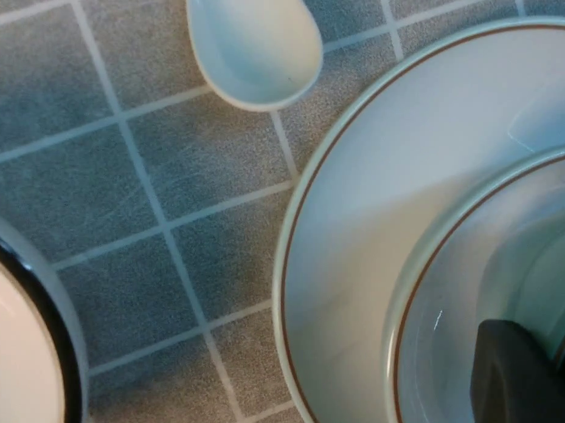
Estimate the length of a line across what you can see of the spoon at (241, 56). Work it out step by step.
True span ≈ 3.7 cm
Edge pixels: (194, 56), (323, 56)
Span in pixels = 323 − 194 = 129 px
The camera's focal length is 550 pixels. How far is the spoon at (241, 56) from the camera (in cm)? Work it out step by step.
Depth = focal length × true span / span in pixels = 550 × 3.7 / 129 = 15.8 cm
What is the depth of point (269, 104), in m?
0.152
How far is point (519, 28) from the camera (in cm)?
17.3
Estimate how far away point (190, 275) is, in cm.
18.6
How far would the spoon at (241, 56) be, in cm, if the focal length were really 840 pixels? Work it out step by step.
Depth = focal length × true span / span in pixels = 840 × 3.7 / 129 = 24.1 cm
